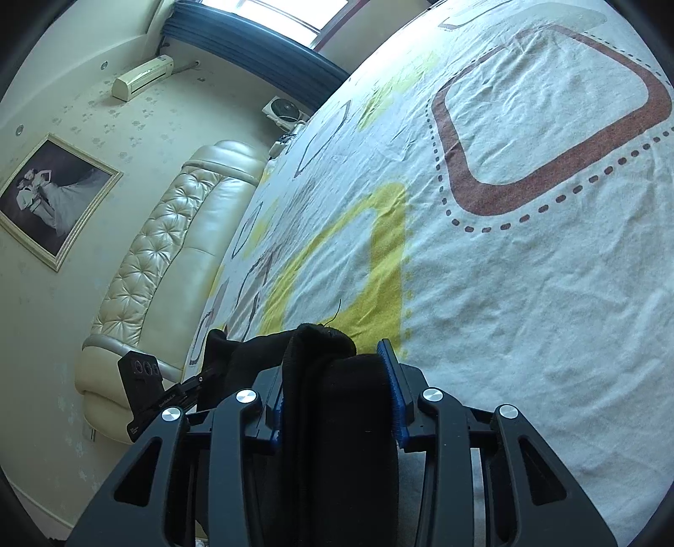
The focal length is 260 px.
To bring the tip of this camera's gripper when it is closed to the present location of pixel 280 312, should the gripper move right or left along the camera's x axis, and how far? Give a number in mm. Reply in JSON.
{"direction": "left", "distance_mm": 77}

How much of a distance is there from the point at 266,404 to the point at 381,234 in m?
0.160

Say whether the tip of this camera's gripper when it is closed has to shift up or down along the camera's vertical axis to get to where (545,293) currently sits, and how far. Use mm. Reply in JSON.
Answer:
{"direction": "up", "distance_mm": 32}

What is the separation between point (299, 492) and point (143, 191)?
200.0 centimetres

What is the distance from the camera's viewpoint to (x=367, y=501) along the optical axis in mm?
64

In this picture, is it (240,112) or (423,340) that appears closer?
(423,340)

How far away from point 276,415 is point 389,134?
0.319 meters

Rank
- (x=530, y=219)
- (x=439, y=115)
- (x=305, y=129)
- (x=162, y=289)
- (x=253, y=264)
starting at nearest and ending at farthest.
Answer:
(x=530, y=219) → (x=439, y=115) → (x=253, y=264) → (x=162, y=289) → (x=305, y=129)

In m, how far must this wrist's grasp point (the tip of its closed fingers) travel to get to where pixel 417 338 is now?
0.040

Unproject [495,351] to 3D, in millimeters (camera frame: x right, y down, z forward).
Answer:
(67, 30, 96)

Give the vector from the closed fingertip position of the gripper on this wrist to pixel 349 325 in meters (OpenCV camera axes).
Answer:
(0.004, -0.004, 0.059)

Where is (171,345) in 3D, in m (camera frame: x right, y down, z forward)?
(-0.752, 0.278, 0.931)

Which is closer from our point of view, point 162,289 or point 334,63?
point 162,289

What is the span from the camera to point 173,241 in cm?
115.6

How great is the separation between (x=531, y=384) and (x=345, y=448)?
75 millimetres

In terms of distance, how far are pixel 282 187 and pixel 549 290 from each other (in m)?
0.789

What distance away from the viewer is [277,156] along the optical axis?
1716 millimetres

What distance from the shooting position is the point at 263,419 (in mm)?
70

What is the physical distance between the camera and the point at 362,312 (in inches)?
7.19

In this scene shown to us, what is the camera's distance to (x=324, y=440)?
78 millimetres

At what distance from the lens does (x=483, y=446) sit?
59mm

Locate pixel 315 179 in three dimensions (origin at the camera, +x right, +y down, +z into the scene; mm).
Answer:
(-52, -199, 469)

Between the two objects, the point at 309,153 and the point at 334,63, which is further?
the point at 334,63

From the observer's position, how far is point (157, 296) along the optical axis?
39.27 inches

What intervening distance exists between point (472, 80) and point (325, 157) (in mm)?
351

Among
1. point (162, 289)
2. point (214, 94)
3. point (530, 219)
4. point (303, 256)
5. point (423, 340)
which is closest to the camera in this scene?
point (530, 219)

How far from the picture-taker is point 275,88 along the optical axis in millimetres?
2256
